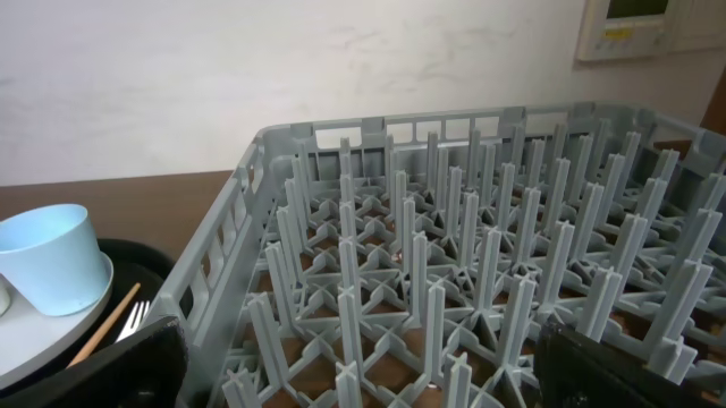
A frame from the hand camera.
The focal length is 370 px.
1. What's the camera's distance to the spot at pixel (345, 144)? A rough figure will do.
~499 millimetres
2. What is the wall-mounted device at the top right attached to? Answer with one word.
Wall
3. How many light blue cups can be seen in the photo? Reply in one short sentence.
There is one light blue cup.
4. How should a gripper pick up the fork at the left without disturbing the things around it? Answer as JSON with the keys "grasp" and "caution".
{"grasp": "pinch it gently and lift it straight up", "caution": "avoid knocking the nearby stick and the side of the rack"}
